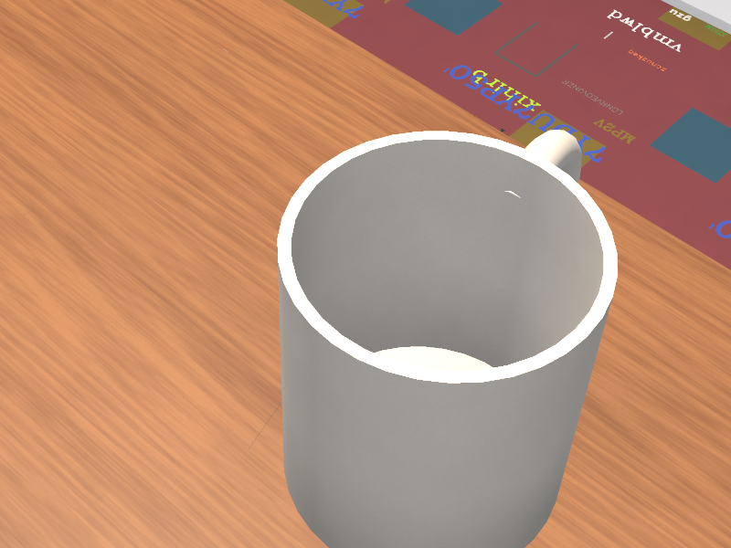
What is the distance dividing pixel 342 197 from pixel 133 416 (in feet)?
0.300

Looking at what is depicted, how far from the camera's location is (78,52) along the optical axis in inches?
17.39

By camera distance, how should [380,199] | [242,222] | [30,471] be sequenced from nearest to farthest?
[380,199] < [30,471] < [242,222]

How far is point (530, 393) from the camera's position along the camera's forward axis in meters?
0.259

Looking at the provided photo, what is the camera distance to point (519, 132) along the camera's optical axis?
1.373 meters

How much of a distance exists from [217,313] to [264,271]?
0.069 feet

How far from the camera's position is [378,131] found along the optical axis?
420mm

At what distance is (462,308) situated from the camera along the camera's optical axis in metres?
0.340

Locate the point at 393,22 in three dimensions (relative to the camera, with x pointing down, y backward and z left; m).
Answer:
(-0.297, -1.494, -0.033)

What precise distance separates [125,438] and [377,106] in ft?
0.499

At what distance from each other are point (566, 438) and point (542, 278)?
43 millimetres

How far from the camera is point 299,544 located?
12.51 inches

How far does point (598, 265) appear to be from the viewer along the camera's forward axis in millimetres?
278

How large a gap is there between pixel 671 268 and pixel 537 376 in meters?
0.143

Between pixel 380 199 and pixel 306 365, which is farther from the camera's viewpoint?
pixel 380 199

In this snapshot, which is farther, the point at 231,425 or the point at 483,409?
the point at 231,425

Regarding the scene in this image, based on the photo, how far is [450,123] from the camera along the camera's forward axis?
0.424 meters

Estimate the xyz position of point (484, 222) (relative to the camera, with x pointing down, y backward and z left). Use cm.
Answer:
(-1.3, -31.4, -3.0)

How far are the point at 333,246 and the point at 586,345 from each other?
0.243 ft

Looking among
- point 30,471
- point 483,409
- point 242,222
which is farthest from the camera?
point 242,222

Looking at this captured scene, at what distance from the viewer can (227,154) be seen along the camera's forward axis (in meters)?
0.410

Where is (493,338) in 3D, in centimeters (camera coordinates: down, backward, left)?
(1.7, -34.3, -3.5)

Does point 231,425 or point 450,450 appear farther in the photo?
point 231,425
